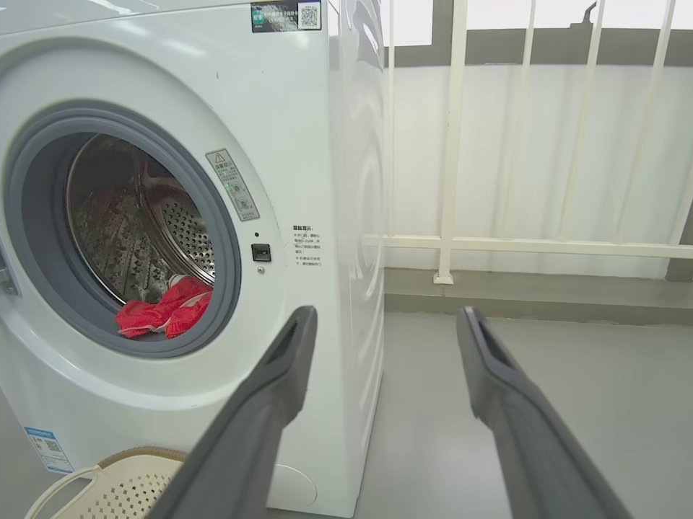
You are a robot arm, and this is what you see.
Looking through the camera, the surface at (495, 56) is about 41 inches away.
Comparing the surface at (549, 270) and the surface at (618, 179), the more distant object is the surface at (549, 270).
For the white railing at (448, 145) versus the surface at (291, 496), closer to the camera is the surface at (291, 496).
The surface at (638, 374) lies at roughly 33 inches from the camera.
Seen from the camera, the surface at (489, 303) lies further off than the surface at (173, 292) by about 19 inches.
